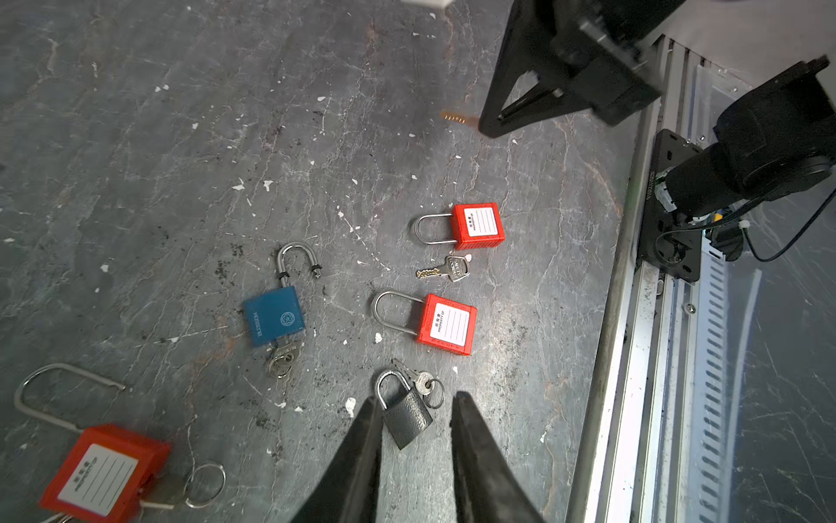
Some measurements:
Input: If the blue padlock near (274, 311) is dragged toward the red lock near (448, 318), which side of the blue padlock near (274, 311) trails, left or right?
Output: Left
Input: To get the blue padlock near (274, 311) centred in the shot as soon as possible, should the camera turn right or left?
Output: Left
